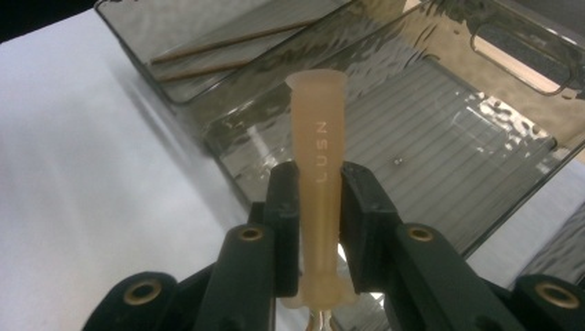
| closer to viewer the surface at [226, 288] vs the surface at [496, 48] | the surface at [226, 288] |
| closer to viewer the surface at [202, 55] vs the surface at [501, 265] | the surface at [501, 265] |
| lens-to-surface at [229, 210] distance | 9.8 inches |
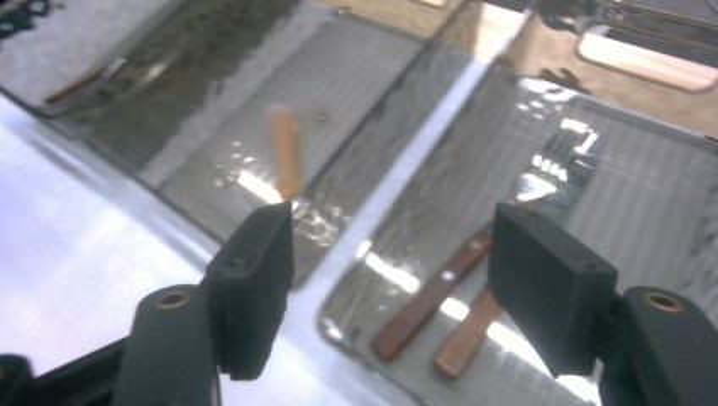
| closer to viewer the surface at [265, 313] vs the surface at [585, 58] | the surface at [265, 313] |
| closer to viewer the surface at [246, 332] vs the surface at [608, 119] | the surface at [246, 332] |
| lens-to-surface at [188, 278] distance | 10.1 inches |
